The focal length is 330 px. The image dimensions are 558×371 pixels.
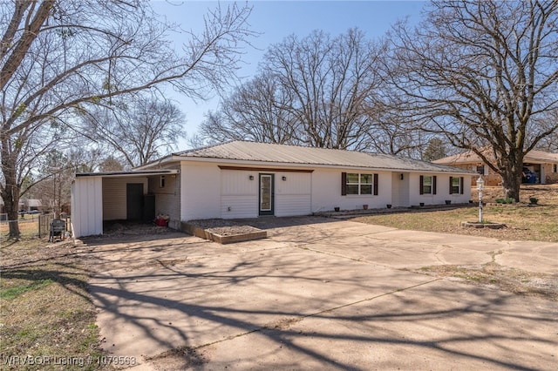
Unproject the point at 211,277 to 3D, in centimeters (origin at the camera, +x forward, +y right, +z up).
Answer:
(547, -114, -155)

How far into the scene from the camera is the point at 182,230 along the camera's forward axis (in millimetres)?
11242

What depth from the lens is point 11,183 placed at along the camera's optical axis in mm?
16906

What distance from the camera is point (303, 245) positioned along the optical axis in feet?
27.5

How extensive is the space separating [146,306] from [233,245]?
14.1 ft

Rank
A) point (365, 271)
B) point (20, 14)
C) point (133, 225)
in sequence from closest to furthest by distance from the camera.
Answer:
1. point (365, 271)
2. point (20, 14)
3. point (133, 225)

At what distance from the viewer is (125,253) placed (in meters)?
7.60

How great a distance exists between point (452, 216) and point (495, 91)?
650cm

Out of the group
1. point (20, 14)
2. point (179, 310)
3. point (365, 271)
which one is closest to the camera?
point (179, 310)

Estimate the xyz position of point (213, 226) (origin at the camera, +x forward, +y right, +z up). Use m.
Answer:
(10.16, -2.05, -1.29)

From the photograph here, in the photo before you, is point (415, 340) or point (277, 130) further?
point (277, 130)

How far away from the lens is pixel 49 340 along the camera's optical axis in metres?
3.15

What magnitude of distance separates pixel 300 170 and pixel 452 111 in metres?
7.73

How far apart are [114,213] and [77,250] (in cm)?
682

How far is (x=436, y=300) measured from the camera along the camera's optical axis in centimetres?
422

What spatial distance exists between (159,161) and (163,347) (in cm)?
1025

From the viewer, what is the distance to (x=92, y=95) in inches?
366

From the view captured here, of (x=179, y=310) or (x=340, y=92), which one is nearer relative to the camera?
(x=179, y=310)

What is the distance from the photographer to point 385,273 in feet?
18.1

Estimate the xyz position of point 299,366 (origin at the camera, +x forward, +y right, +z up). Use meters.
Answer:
(2.71, 0.17, -1.51)

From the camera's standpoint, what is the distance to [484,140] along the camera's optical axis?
1762 cm

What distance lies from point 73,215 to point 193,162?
4.06 m

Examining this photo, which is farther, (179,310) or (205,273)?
(205,273)
